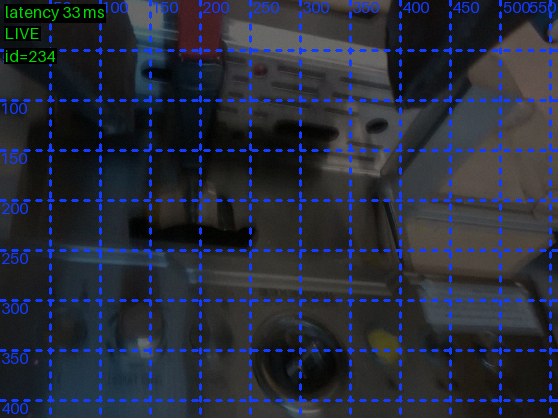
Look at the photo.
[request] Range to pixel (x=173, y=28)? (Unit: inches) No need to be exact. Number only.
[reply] 14
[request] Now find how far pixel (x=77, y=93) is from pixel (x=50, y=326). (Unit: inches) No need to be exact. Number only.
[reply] 6
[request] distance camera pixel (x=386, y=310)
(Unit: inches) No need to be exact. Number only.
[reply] 10
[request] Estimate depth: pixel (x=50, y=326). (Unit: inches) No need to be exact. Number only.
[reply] 9
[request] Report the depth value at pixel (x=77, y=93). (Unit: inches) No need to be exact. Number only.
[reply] 4
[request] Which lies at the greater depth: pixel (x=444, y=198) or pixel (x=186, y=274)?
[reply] pixel (x=444, y=198)
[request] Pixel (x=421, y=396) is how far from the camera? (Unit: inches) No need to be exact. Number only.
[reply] 9
